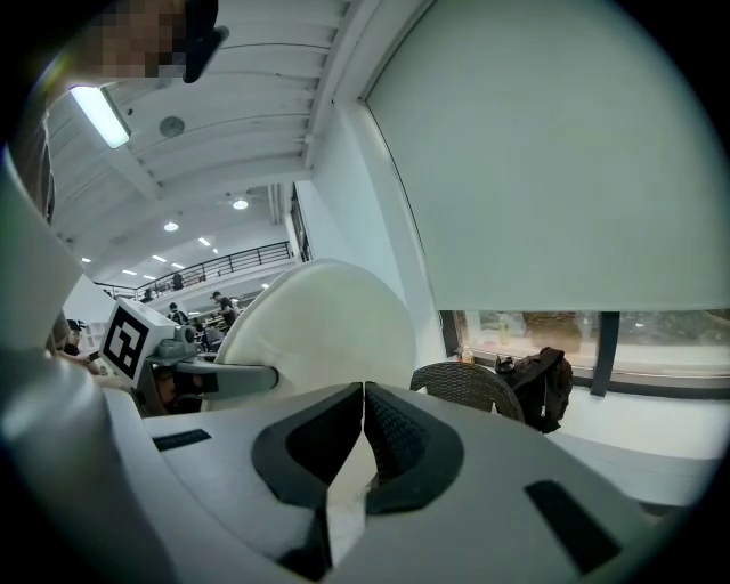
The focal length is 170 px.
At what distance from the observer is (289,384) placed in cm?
17.8

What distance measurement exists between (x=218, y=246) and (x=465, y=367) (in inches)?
291.34

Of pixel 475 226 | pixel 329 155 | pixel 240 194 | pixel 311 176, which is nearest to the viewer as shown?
pixel 475 226

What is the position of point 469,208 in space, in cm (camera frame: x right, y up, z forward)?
(50.5, 42.3, 71.9)

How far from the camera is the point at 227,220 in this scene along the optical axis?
4.930 metres

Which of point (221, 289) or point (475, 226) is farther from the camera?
point (221, 289)

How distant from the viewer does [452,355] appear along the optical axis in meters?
1.150

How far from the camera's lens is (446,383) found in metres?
0.627

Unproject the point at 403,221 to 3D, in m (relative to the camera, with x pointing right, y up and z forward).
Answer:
(0.243, 0.476, 1.066)

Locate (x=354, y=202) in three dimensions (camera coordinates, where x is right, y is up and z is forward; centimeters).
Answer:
(-9.4, 72.0, 125.3)

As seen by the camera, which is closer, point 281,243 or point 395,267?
point 395,267

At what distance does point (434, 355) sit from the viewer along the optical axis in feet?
3.641

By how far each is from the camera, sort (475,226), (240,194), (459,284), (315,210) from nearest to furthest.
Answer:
(475,226) → (459,284) → (315,210) → (240,194)

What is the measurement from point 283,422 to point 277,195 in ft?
21.425

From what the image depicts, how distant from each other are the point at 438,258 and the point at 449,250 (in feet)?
0.326

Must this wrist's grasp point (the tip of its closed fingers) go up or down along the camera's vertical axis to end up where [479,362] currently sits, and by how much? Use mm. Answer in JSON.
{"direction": "down", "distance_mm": 386}

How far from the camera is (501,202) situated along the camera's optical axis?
0.576m

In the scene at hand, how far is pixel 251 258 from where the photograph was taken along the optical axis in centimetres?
557.2

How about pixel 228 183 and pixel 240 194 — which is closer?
pixel 228 183

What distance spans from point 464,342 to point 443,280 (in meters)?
0.579

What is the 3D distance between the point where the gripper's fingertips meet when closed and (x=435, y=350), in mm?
1167

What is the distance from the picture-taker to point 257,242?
5.571 m

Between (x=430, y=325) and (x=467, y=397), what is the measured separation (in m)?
0.583

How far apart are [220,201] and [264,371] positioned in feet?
23.166

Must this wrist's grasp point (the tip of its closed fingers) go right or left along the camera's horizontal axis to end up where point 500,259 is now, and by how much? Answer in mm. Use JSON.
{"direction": "right", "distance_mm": 618}

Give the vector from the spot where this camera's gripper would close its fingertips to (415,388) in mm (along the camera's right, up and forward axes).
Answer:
(225, -360, 580)

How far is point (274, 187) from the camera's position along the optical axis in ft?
14.537
